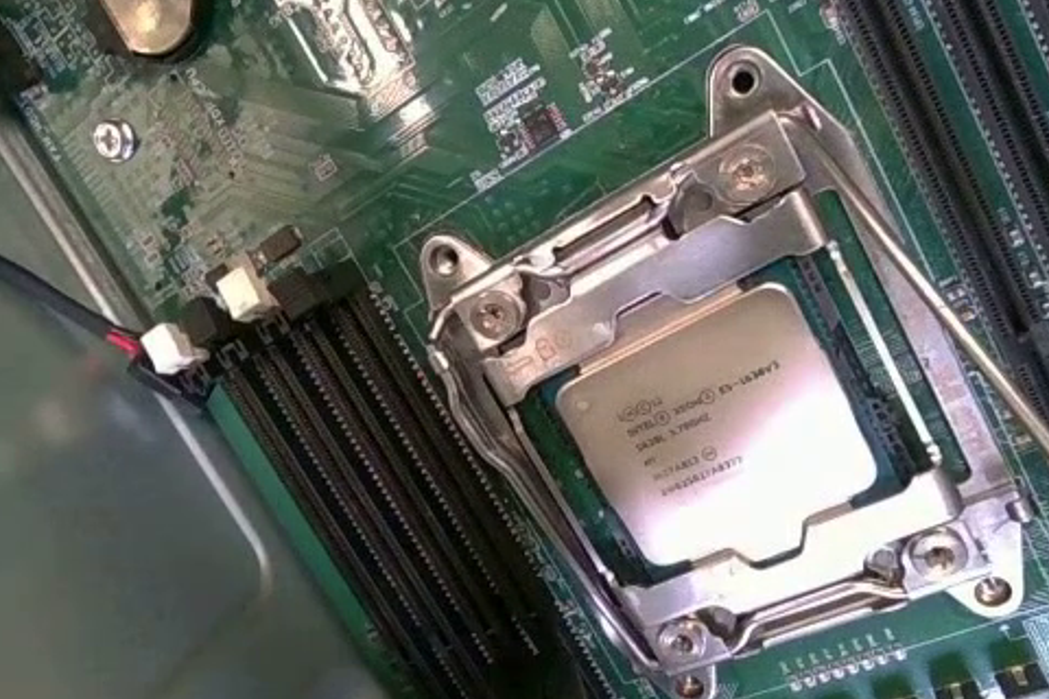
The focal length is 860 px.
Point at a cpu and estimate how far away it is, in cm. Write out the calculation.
Location: (733, 448)
Edge pixels: (608, 504), (837, 381)
Apparent span = √((837 − 608)² + (504 − 381)²) = 260 px
Actual span ≈ 4.3 cm
Distance = focal length × actual span / apparent span = 860 × 4.3 / 260 = 14.2 cm
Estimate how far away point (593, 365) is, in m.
0.148
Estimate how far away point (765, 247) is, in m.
0.132
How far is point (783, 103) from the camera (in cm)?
13.1
